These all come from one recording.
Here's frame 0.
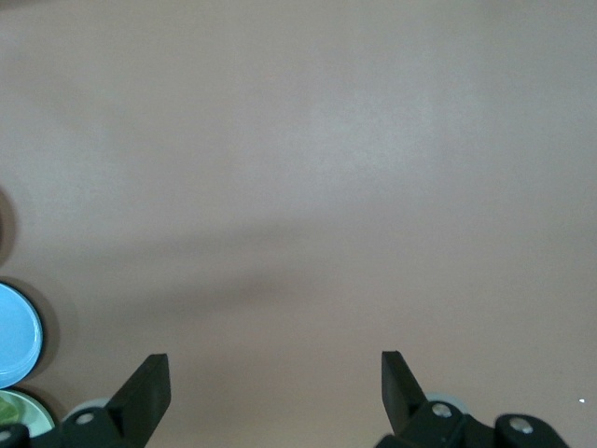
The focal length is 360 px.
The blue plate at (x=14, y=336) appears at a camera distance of 63 centimetres.
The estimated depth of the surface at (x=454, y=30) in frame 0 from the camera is 56 centimetres.
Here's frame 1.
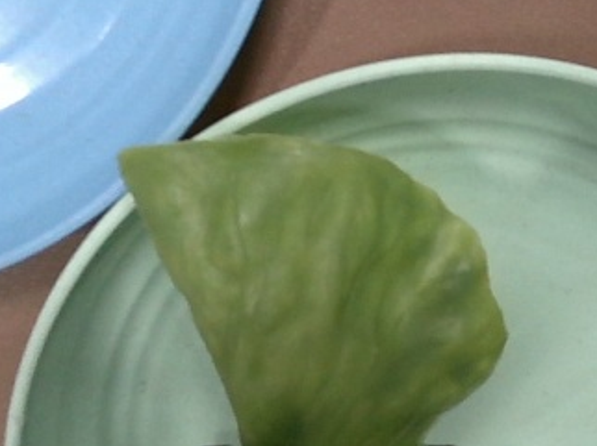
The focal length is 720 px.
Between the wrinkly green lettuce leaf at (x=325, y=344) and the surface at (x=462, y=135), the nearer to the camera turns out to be the wrinkly green lettuce leaf at (x=325, y=344).
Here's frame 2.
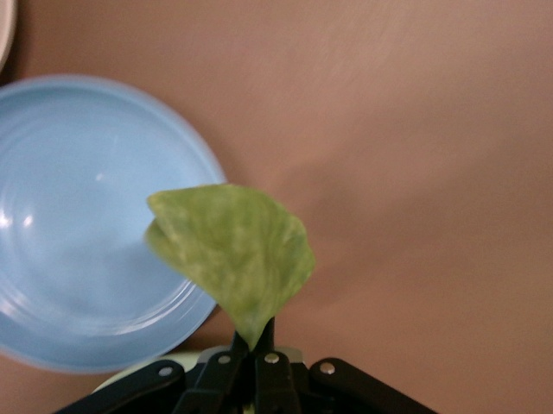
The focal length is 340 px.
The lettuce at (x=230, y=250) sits 13 centimetres from the camera.
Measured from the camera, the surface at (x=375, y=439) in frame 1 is 14 centimetres away.
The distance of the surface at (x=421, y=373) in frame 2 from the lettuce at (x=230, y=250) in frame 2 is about 23 centimetres.
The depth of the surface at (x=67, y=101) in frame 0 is 58 centimetres.
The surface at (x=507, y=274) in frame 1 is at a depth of 17 centimetres.
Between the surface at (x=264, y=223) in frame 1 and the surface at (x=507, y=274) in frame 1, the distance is 7 centimetres.
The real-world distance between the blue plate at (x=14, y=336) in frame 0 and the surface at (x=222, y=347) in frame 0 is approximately 36 centimetres.
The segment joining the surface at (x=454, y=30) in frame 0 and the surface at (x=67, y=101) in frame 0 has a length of 63 centimetres.
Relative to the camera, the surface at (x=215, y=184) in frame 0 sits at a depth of 60 centimetres.
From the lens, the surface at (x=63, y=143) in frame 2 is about 22 centimetres away.
